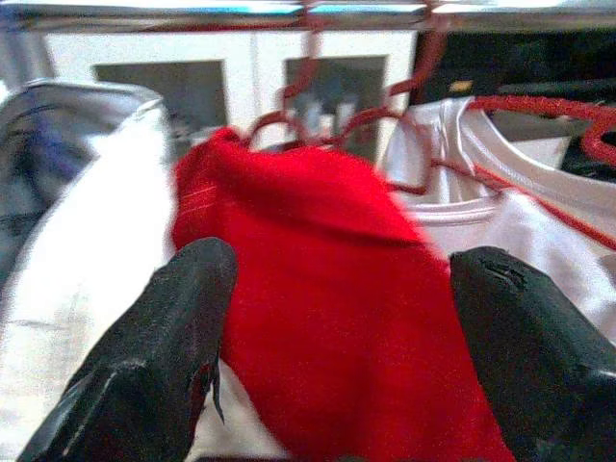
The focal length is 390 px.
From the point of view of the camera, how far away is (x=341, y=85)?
92.5 cm

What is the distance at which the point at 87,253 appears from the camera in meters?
0.186

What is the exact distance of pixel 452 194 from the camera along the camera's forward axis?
28.7 centimetres

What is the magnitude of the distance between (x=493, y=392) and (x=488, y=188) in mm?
224

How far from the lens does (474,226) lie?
0.861ft

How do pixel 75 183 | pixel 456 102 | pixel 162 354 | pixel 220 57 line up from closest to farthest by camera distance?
1. pixel 162 354
2. pixel 75 183
3. pixel 456 102
4. pixel 220 57

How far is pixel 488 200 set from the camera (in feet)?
0.860

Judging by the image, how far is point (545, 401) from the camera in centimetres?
6.3

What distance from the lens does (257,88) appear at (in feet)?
2.838

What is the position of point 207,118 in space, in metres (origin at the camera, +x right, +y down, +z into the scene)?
(-0.231, -0.252, 0.878)

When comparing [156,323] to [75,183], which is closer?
[156,323]

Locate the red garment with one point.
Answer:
(318,288)

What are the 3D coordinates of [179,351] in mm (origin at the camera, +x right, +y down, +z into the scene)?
(-22, 21, 67)

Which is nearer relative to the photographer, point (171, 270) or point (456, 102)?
point (171, 270)

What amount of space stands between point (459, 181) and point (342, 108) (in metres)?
0.724

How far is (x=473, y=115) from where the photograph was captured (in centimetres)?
30.0

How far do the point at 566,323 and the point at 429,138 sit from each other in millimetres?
261

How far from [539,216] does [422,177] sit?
91 mm
